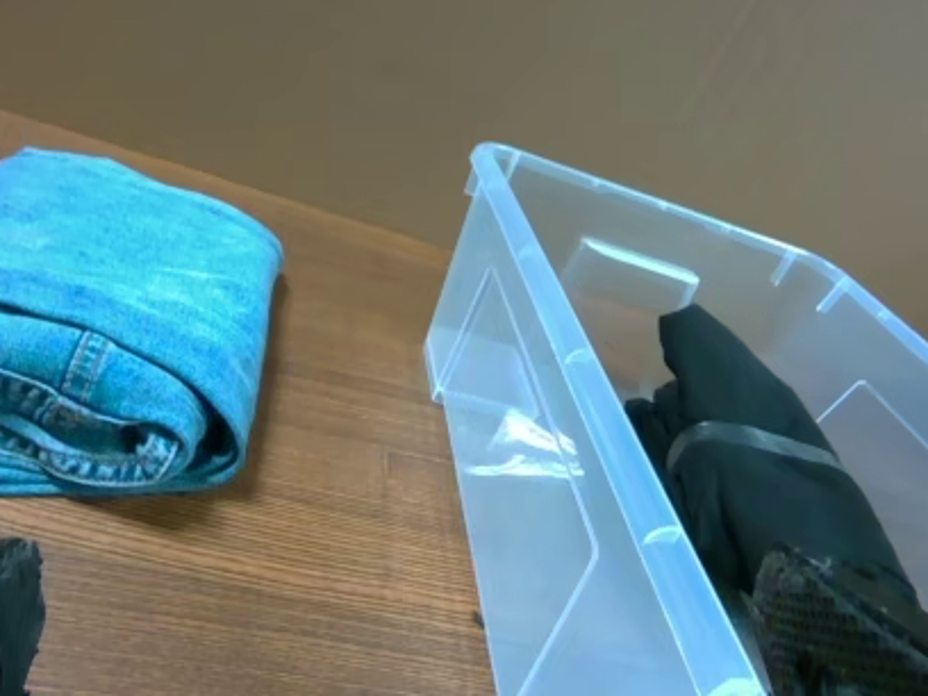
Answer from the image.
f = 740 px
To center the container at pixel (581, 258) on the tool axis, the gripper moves 11.2 cm to the right and 10.5 cm down.
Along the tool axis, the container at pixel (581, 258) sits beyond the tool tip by 37.6 cm.
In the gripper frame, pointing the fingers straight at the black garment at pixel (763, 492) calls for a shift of 15.0 cm to the right and 13.0 cm down.
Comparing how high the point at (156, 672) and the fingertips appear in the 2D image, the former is lower.
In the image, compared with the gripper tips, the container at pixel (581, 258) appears higher.
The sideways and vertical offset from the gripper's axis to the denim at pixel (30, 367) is 14.4 cm to the left and 7.0 cm down.
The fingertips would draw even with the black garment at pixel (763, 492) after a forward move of 17.4 cm.
